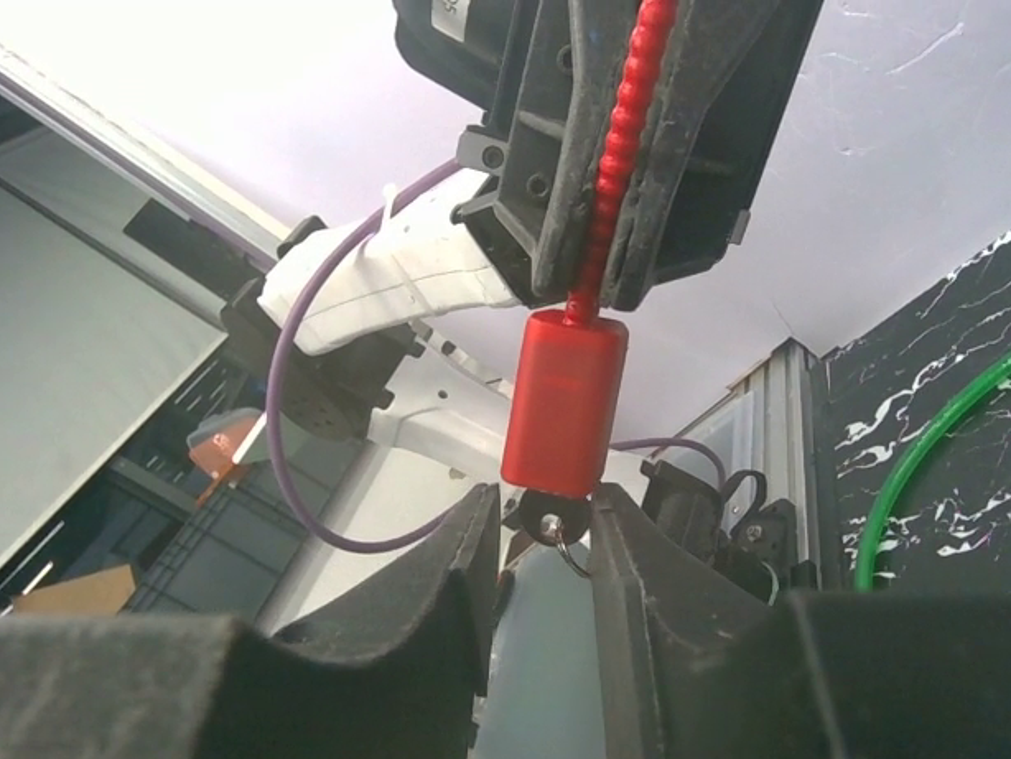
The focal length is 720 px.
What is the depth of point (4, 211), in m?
2.835
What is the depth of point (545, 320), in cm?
12.5
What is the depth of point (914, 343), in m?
0.597
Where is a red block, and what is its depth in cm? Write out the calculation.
Position in the image: (570, 354)
Edges: (546, 493), (578, 326)
Size in the image = sqrt((578 - 546)**2 + (493 - 326)**2) = 170 px
True size ~ 3.1 cm
Depth = focal length * true size / size in the image = 720 * 3.1 / 170 = 13.1 cm
